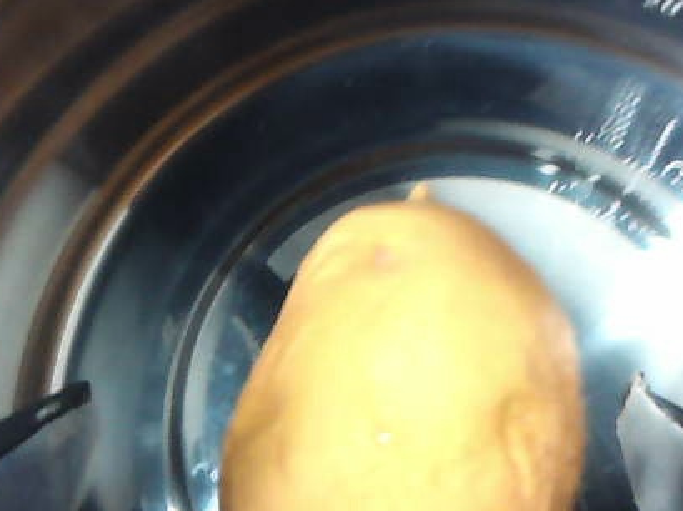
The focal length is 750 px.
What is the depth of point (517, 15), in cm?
15.6
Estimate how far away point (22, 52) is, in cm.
13.6
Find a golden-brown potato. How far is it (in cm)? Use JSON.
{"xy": [400, 362], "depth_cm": 11.1}
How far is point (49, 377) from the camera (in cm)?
16.2
